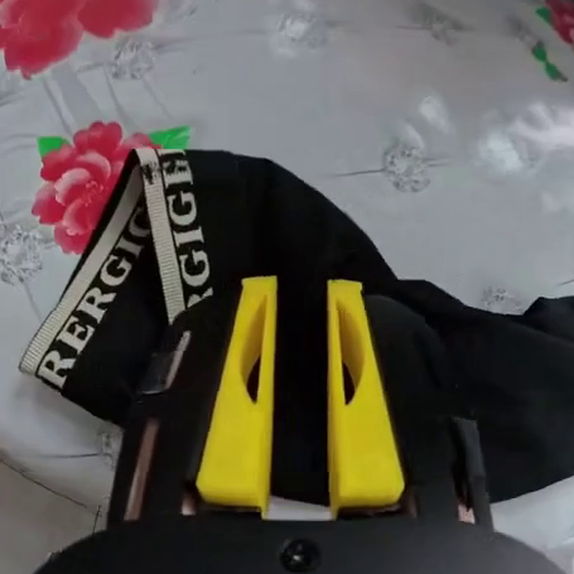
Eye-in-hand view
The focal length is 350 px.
pixel (558,526) depth estimate = 18 centimetres
pixel (505,80) depth (from camera) = 21 centimetres
pixel (505,80) distance from pixel (143,27) = 26 centimetres
camera-to-pixel (143,27) distance = 17 centimetres
range to pixel (42,273) = 15 centimetres
Distance (pixel (106,27), pixel (558,526)) = 47 centimetres
d(pixel (126,76), pixel (346,48)) = 13 centimetres
viewer distance to pixel (126,76) = 17 centimetres
